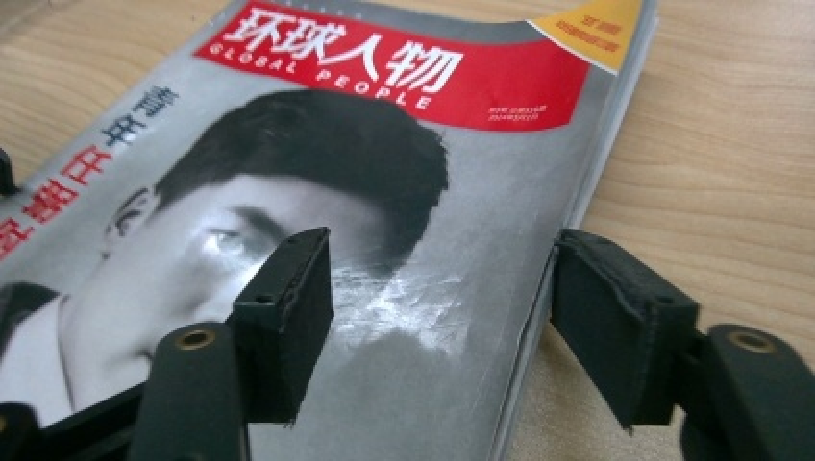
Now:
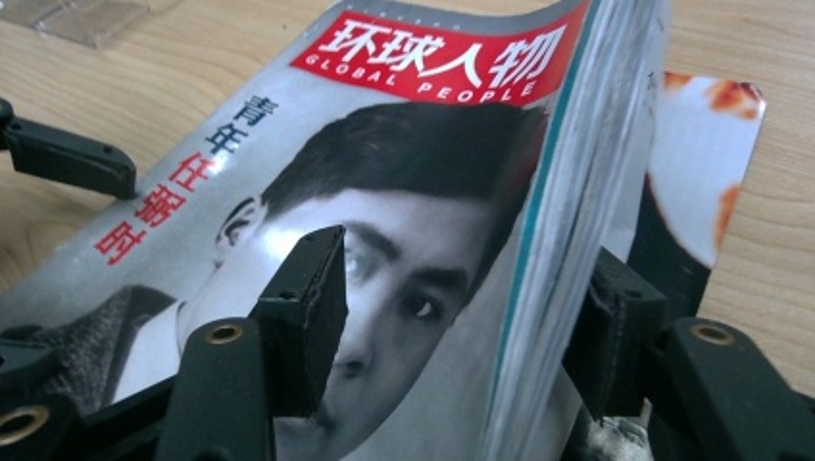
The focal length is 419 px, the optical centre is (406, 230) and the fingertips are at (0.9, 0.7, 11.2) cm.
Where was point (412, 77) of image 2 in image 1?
[312, 65]
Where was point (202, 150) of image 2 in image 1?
[97, 143]
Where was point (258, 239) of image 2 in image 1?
[151, 228]
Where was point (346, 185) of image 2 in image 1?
[240, 171]
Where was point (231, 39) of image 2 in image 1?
[137, 31]
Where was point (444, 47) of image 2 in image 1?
[346, 35]
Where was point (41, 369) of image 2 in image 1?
out of view
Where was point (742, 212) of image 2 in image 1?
[608, 176]
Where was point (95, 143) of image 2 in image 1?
out of view
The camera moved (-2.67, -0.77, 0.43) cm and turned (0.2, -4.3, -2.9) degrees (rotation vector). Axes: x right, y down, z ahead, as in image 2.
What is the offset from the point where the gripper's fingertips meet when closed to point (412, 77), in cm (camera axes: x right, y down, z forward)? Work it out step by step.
In image 1: (312, 65)
Lens distortion: small
Corrected for the turn = (312, 65) rotated by (-0.2, 4.3, 2.9) degrees = (353, 65)
Parallax in x = 353 - 412 = -59 px
Pixels from centre = 353 - 406 = -53 px
Depth = (focal length · move right - pixels from centre · move ahead) / parallax = (419 · (-2.67) - (-53) · 0.43) / (-59) = (-1118.73 - (-22.79)) / (-59) = -1095.94 / (-59) = 18.6 cm
Right of the camera = (x - centre x) · depth / focal length = (412 - 406) · 18.6 / 419 = 0.3 cm
Down from the camera = (y - centre y) · depth / focal length = (77 - 230) · 18.6 / 419 = -6.8 cm
From the fingertips = (right, down, depth) - fingertips = (0.3, -6.8, 18.6) - (0.9, 0.7, 11.2) = (-0.6, -7.5, 7.4) cm
Between the fingers? no
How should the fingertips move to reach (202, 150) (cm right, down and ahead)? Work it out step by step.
In image 1: (97, 143)
Lens distortion: small
Corrected for the turn = (97, 143) rotated by (-0.2, 4.3, 2.9) degrees = (148, 135)
Parallax in x = 148 - 202 = -54 px
Pixels from centre = 148 - 406 = -258 px
Depth = (focal length · move right - pixels from centre · move ahead) / parallax = (419 · (-2.67) - (-258) · 0.43) / (-54) = (-1118.73 - (-110.94)) / (-54) = -1007.79 / (-54) = 18.7 cm
Right of the camera = (x - centre x) · depth / focal length = (202 - 406) · 18.7 / 419 = -9.1 cm
Down from the camera = (y - centre y) · depth / focal length = (150 - 230) · 18.7 / 419 = -3.6 cm
From the fingertips = (right, down, depth) - fingertips = (-9.1, -3.6, 18.7) - (0.9, 0.7, 11.2) = (-10.0, -4.3, 7.5) cm
Between the fingers? no
